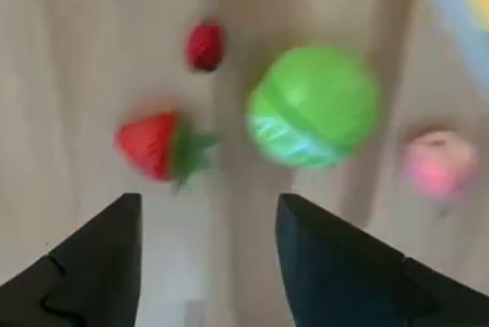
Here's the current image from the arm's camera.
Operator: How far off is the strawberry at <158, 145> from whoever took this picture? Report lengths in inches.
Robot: Looks like 8.6 inches.
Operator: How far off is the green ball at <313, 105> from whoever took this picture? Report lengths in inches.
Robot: Looks like 7.6 inches.
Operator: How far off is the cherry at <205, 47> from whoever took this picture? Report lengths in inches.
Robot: Looks like 8.0 inches.
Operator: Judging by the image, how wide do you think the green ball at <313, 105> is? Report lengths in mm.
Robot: Probably around 56 millimeters.
